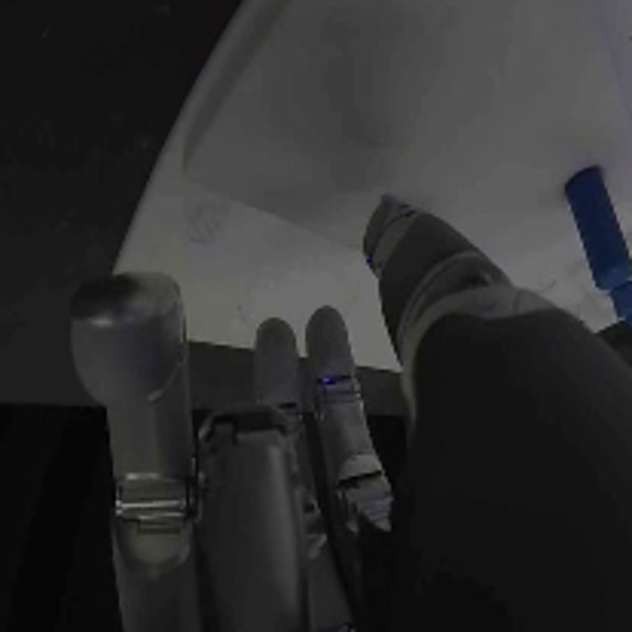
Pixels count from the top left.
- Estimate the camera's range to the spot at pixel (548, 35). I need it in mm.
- Close to 95mm.
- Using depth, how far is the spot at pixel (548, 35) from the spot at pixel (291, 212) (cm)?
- ~9.2cm
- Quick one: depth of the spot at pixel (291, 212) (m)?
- 0.143m from the camera.
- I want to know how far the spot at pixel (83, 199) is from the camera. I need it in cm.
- I'd estimate 14.8cm.
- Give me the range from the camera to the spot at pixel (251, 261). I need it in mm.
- Roughly 184mm from the viewpoint.
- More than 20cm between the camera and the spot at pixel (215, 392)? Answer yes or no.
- Yes.
